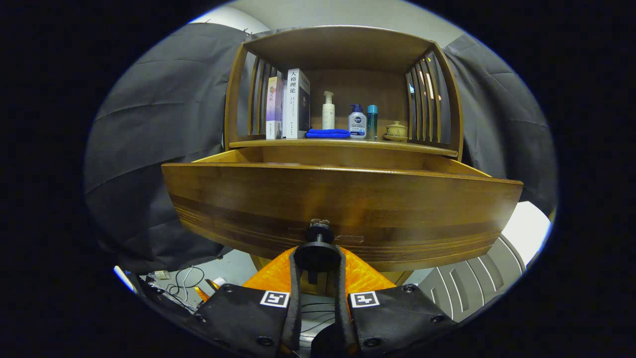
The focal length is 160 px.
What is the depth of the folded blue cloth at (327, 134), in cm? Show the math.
True size ≈ 13.4 cm
Edge pixels: (306, 134), (350, 134)
Size in the image = 350 − 306 = 44 px
Distance = focal length × true size ÷ size in the image = 160 × 13.4 ÷ 44 = 48.7 cm
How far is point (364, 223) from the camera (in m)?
0.151
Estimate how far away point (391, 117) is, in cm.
56.2
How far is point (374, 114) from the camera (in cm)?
48.6
